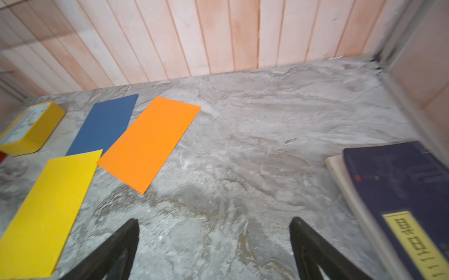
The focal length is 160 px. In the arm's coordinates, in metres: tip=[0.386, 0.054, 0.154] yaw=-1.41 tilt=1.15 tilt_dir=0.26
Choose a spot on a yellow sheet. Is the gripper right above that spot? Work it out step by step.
Yellow sheet: at (36, 233)
Where the gripper would land: (240, 250)
Gap right in the image ≈ -0.359 m
Gap up in the image ≈ 0.026 m
Image right, in the arm's axes = (cos(yaw), sin(yaw)) = (cos(-1.41), sin(-1.41)) = (0.160, -0.987)
Image up, in the arm's axes = (-sin(yaw), cos(yaw)) = (0.987, 0.160)
Move = gap right × image right + gap up × image up = -0.359 × (0.160, -0.987) + 0.026 × (0.987, 0.160) = (-0.032, 0.358) m
Goal = tip + move = (0.386, 0.054) + (-0.032, 0.358) = (0.354, 0.412) m
Distance to move = √((-0.032)² + 0.358²) = 0.359 m
Lined up (within 0.02 m)? 0.359 ≥ 0.02, so no
